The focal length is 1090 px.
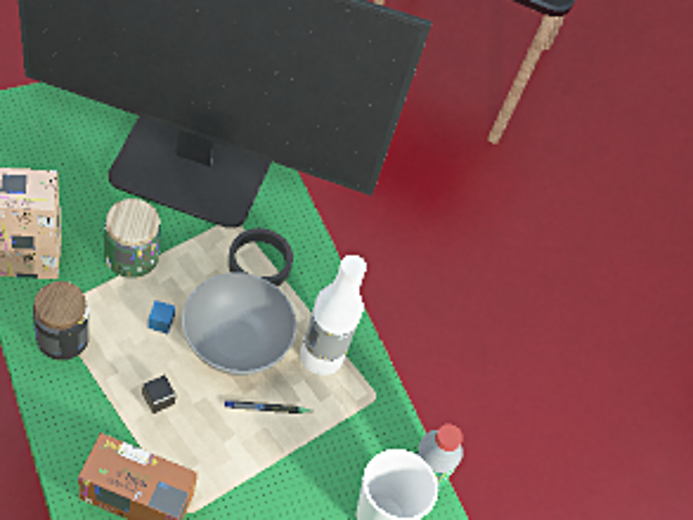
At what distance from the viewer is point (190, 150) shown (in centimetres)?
162.0

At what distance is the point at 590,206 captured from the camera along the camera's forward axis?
2749mm

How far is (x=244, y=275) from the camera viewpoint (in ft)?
4.900

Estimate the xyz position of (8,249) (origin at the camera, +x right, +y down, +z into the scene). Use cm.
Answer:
(-45.6, -1.5, 142.6)

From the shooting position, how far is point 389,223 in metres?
2.613

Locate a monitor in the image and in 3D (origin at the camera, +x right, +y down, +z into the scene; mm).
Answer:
(209, 60), at (-182, -267, 1441)

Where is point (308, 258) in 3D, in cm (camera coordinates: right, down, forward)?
(-5.6, -0.2, 159.4)

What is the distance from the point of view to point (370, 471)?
133.2 centimetres

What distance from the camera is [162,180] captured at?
5.277 feet

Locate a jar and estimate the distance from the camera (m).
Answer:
(131, 237), 1.443 m

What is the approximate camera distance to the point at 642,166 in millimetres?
2850

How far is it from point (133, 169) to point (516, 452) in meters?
1.132

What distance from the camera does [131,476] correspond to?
1.283 m
